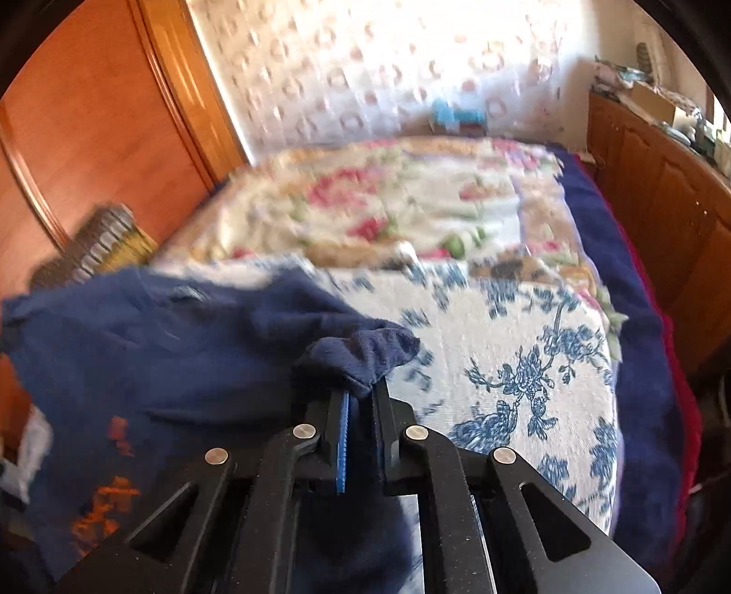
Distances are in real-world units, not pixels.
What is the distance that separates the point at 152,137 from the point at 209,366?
1155 mm

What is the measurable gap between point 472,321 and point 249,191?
1.100m

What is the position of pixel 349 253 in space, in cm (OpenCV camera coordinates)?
(-3.5, -9.6, 61.7)

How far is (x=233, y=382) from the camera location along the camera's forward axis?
0.159 meters

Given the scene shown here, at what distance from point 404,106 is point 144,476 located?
1.926m

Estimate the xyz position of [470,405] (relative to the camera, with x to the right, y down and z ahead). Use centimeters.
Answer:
(5.4, 5.5, 13.2)

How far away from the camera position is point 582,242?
0.527 metres

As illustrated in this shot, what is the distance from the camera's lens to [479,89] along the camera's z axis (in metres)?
1.246

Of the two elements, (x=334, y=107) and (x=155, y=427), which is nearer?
(x=155, y=427)

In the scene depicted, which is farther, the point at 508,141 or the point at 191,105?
the point at 191,105

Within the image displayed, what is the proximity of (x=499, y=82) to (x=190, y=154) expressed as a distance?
5.519ft

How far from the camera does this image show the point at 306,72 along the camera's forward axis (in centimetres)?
139.1

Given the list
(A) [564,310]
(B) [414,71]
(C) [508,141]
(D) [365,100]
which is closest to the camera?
(A) [564,310]

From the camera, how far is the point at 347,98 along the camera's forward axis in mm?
1507

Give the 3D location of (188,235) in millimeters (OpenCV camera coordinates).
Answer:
(-642, -227, 875)

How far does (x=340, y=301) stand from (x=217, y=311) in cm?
10.5

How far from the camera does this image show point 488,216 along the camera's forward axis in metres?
0.648

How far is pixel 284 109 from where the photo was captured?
163.0 centimetres

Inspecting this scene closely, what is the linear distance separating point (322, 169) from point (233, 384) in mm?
1044

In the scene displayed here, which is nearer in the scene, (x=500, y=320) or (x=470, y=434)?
(x=470, y=434)

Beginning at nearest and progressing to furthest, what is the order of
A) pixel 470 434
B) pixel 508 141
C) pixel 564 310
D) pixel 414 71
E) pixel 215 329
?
pixel 470 434 < pixel 564 310 < pixel 215 329 < pixel 508 141 < pixel 414 71

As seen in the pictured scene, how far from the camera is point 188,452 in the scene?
12.7cm

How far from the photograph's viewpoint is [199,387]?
160 mm
